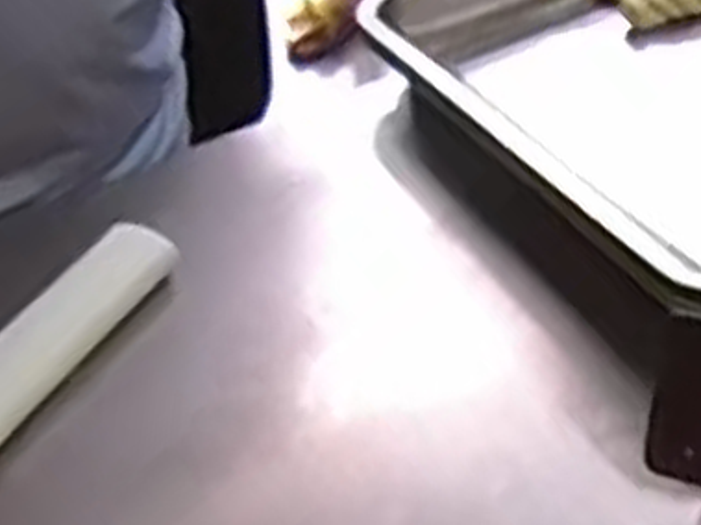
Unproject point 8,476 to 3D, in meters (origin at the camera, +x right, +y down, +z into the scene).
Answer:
(-0.169, 0.105, 0.735)

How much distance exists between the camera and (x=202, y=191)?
88.0 centimetres

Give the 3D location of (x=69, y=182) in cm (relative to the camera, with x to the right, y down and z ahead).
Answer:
(-19.4, -5.8, 100.0)

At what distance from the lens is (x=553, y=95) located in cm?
93.1

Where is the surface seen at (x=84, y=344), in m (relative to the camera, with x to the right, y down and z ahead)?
(-0.141, 0.042, 0.778)

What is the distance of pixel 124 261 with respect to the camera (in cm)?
80.6

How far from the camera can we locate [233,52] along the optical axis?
1.30 meters

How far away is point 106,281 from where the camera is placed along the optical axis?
0.80 meters

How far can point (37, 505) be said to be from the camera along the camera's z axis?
72.9cm

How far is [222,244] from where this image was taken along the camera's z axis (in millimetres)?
846

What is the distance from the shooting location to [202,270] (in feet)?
2.72

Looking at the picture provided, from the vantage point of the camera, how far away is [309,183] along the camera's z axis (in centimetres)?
86.1
